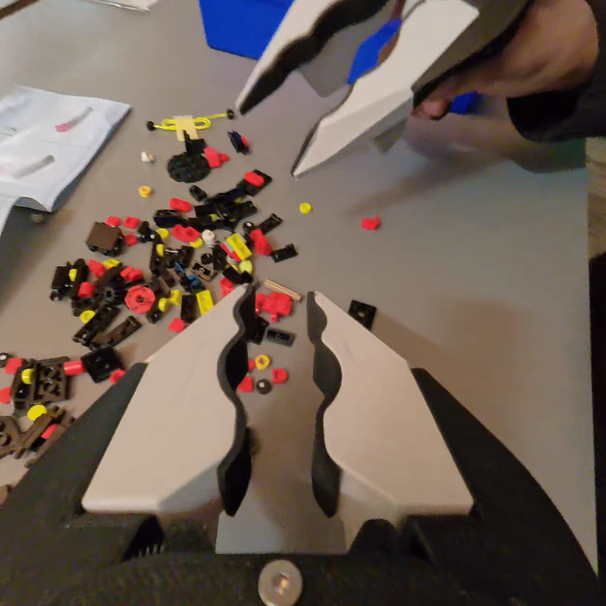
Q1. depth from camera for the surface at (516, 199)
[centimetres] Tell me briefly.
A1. The surface at (516, 199) is at a depth of 30.6 cm.

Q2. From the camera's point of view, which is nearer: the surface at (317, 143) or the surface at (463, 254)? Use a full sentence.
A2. Between the surface at (317, 143) and the surface at (463, 254), the one that comes first in depth is the surface at (317, 143).

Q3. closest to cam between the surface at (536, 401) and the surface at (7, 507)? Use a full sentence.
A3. Checking the surface at (536, 401) against the surface at (7, 507), the one with less depth is the surface at (7, 507).

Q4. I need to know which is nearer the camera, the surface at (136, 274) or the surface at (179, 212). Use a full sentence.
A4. Depth-wise, of the surface at (136, 274) and the surface at (179, 212), the nearer is the surface at (136, 274).

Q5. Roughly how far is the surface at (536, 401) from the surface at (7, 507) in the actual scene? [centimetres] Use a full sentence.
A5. The actual distance between the surface at (536, 401) and the surface at (7, 507) is close to 23.4 cm.

